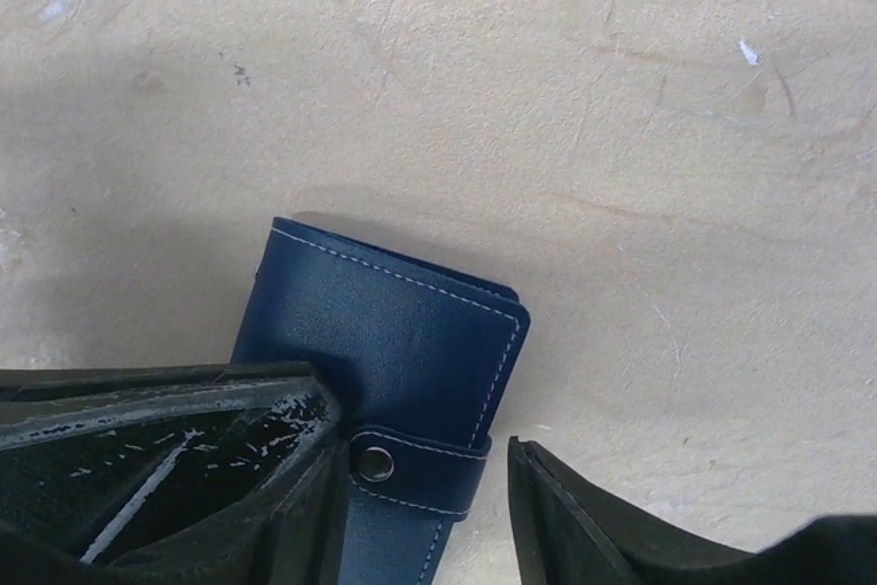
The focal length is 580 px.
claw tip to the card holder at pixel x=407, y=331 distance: 0.036 meters
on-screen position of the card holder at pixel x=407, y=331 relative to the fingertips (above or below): above
